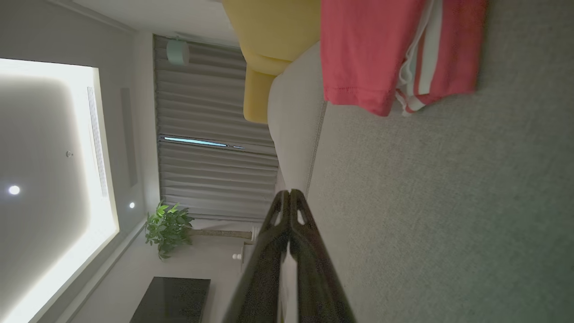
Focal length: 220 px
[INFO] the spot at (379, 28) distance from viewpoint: 0.16 m
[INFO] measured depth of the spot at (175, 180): 3.86 m
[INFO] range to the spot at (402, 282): 0.16 m
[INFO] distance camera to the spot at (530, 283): 0.09 m
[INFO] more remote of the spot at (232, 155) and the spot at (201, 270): the spot at (232, 155)
